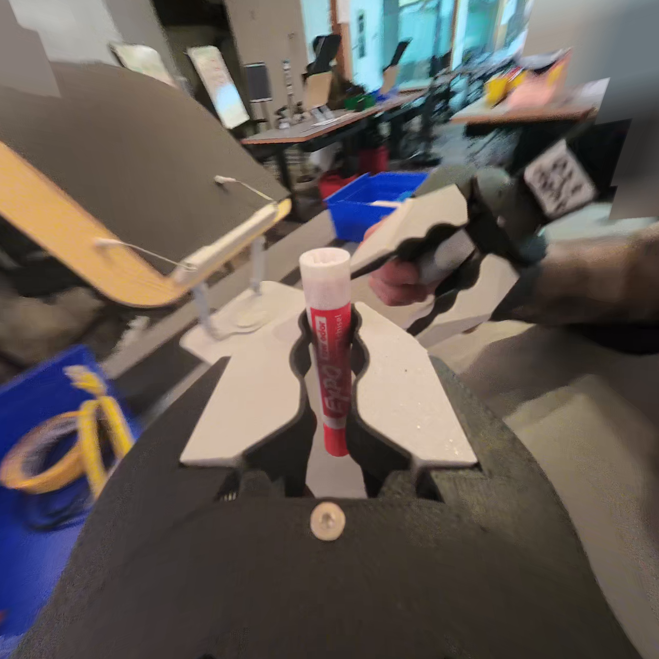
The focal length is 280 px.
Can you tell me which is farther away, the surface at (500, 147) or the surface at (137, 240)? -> surface at (500, 147)
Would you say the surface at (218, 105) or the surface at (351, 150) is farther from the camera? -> surface at (351, 150)
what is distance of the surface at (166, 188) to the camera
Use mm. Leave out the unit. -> 377
